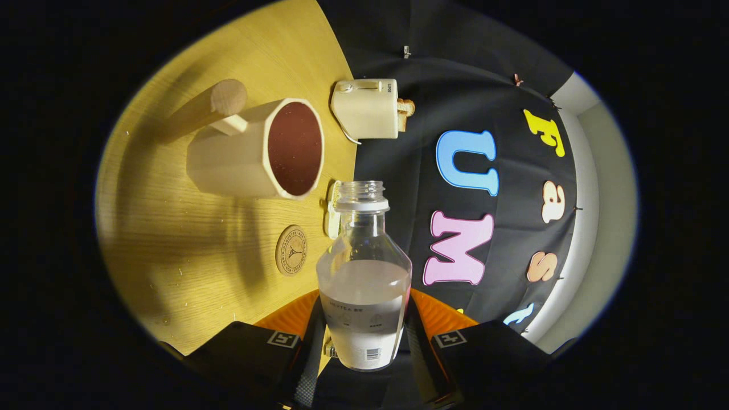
Which object lies further away from the lens, the big cream cup @ 256,151 or the round wooden coaster @ 290,250?
Answer:
round wooden coaster
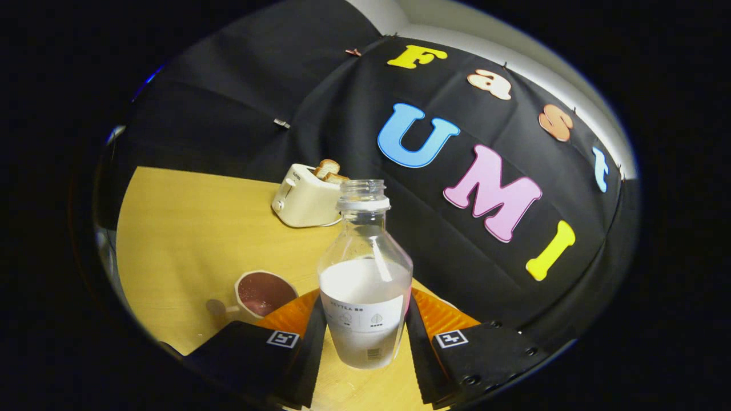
Which object lies further away from the lens, the cream toaster @ 305,198 or the cup @ 261,294?
Answer:
cream toaster
